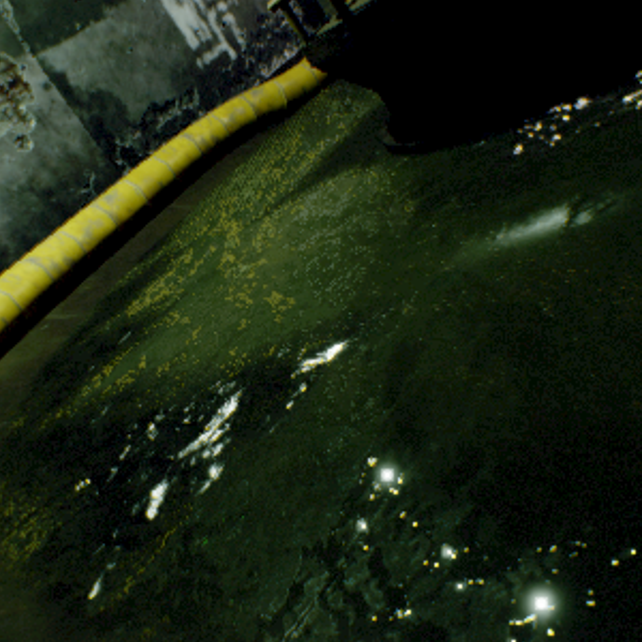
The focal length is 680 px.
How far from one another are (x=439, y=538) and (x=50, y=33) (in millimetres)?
6707

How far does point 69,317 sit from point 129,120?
2721mm

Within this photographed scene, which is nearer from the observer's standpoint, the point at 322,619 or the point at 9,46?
the point at 322,619

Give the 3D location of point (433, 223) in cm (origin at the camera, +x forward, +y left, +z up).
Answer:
(338, -52, 47)

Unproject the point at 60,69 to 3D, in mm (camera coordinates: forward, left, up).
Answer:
(6539, 2615, 2527)

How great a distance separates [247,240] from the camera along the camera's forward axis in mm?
5290

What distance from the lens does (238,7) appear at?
8541 millimetres

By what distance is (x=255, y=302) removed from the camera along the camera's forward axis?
3.93m

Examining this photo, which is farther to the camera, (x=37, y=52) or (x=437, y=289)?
(x=37, y=52)

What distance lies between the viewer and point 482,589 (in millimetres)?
1326

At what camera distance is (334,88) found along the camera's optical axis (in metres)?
8.16

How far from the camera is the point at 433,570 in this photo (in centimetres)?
142

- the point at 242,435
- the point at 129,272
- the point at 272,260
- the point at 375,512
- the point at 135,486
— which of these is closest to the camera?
the point at 375,512

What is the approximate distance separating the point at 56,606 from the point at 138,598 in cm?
33

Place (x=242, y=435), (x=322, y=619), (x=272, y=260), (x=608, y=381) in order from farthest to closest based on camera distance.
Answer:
1. (x=272, y=260)
2. (x=242, y=435)
3. (x=608, y=381)
4. (x=322, y=619)

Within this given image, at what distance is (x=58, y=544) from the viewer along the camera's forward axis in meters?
2.35

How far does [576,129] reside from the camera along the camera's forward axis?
2.95m

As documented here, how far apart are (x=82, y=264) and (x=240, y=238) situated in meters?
1.50

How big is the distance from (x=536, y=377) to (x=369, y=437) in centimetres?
53

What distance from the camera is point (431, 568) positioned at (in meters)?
1.43

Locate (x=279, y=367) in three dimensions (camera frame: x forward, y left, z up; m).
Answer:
(3.01, 0.20, -0.20)

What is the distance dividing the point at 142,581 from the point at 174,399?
1577mm

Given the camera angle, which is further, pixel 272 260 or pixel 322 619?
pixel 272 260
